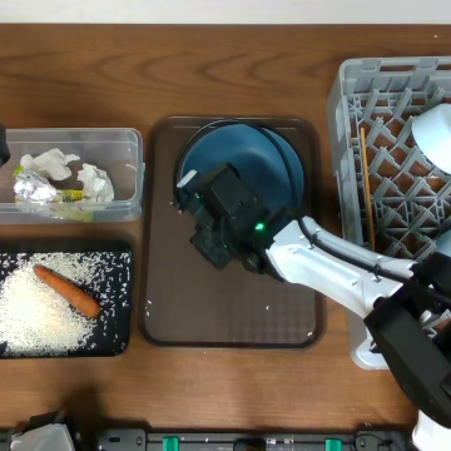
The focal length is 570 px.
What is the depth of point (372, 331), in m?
0.483
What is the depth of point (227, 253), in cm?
83.2
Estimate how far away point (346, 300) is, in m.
0.557
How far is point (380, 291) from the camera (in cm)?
50.0
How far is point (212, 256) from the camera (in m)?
0.824
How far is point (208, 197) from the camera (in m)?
0.713
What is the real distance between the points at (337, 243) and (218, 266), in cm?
27.7
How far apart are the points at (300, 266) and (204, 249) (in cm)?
24.2
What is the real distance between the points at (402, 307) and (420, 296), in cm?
4.3
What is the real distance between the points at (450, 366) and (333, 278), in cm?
12.9
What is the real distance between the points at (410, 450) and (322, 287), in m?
0.284
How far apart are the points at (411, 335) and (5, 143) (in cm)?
40.3
